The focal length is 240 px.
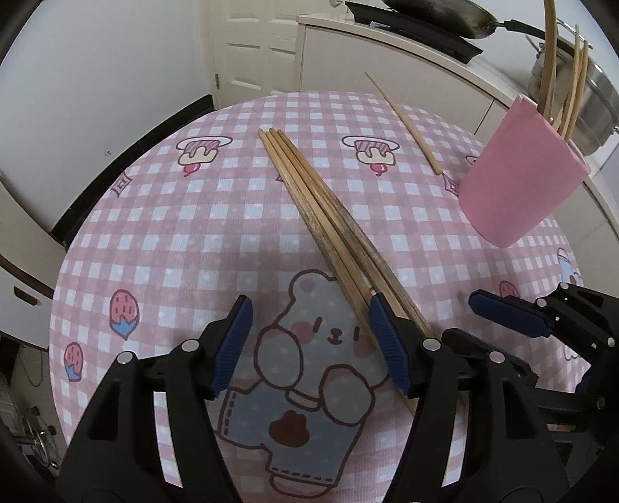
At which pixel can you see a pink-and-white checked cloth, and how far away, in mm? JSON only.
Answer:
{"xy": [174, 217], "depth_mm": 146}

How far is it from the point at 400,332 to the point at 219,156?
0.588 feet

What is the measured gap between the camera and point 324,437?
0.090 meters

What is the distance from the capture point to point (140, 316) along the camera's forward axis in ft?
0.362

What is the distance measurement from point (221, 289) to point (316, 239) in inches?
2.52

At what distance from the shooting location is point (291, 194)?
161mm

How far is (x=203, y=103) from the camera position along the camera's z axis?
1311 mm

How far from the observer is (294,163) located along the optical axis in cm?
17.5

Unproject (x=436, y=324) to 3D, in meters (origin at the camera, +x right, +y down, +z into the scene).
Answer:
(0.077, 0.052, 0.125)

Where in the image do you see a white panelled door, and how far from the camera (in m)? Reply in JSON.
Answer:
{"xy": [248, 50], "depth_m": 0.936}

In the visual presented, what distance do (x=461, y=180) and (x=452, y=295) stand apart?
12.2cm

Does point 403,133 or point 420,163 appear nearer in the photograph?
point 420,163

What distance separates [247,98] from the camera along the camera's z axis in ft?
4.011

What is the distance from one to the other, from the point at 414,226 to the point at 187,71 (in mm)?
1572

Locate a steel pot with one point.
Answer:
(597, 104)

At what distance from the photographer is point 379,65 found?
0.338 metres

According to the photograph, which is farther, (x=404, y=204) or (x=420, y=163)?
(x=420, y=163)

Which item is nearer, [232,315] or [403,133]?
[232,315]

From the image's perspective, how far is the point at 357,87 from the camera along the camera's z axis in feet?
1.310

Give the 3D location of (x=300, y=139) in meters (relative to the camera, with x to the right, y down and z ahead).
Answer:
(-0.009, -0.086, 0.195)
